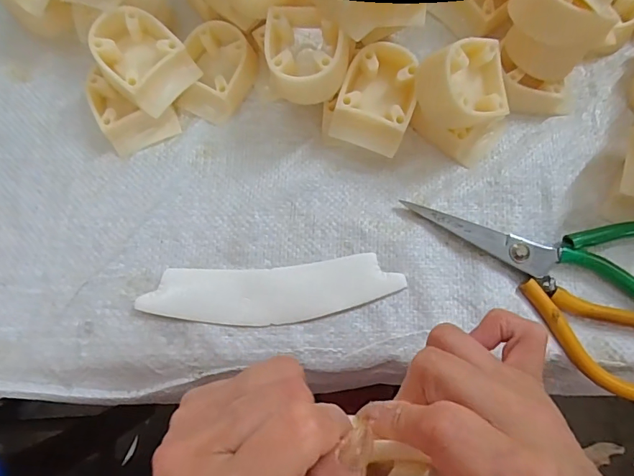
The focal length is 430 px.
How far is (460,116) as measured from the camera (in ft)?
0.817

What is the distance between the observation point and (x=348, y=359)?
0.847 feet

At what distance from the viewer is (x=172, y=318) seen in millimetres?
261

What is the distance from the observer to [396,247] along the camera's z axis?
0.884 ft

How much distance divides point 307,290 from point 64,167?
183 mm

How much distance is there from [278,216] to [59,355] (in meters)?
0.154

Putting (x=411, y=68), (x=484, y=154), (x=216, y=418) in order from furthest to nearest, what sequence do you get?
(x=484, y=154)
(x=411, y=68)
(x=216, y=418)

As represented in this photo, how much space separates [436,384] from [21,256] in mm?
258

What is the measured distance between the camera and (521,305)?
26.0 centimetres

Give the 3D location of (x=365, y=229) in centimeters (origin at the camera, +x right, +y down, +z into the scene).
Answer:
(3.1, -0.5, 27.4)

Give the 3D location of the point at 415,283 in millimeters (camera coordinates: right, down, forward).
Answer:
(60, 28, 265)

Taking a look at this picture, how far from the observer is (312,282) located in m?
0.263

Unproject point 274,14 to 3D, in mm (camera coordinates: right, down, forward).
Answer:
(-25, -131, 253)

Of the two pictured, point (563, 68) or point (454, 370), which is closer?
point (454, 370)

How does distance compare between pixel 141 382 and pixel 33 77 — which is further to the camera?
pixel 33 77

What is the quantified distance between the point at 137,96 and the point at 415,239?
0.635ft

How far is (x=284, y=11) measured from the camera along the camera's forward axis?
25.2 cm

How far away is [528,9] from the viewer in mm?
257

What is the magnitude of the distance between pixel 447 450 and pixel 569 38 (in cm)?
24.8

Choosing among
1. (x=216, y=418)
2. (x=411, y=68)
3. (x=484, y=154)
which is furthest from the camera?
(x=484, y=154)

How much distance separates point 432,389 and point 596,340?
150 mm

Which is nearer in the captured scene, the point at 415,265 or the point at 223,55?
the point at 415,265

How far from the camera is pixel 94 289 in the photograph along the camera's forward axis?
26.5 cm
